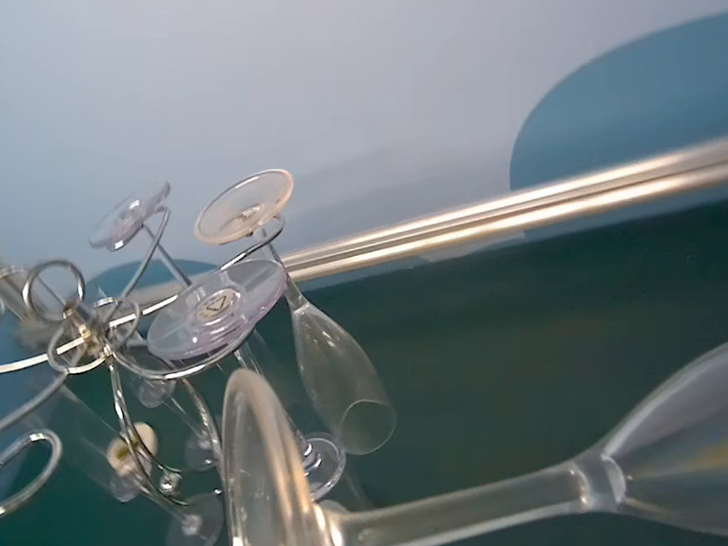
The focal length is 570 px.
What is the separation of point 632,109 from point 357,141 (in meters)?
0.28

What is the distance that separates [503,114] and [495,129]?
0.02 m

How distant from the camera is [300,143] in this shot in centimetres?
66.8

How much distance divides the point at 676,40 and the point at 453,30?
0.20 metres

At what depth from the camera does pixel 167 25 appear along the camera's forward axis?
0.59m

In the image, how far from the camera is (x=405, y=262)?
0.76 meters

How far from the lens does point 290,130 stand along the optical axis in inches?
25.89

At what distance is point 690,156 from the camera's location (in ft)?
1.92

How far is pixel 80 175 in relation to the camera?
2.415 ft

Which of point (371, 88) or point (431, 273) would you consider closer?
point (371, 88)

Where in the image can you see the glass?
(581, 481)

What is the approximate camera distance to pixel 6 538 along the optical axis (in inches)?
27.66

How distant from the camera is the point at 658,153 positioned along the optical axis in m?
0.60

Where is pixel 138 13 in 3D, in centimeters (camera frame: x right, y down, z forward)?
(-23.9, -25.5, 58.1)

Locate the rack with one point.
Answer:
(54, 341)

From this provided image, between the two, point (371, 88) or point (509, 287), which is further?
point (509, 287)

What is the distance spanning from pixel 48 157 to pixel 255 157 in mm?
289

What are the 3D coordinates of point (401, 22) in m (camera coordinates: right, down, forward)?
(0.032, -0.227, 0.565)

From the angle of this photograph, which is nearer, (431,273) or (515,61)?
(515,61)
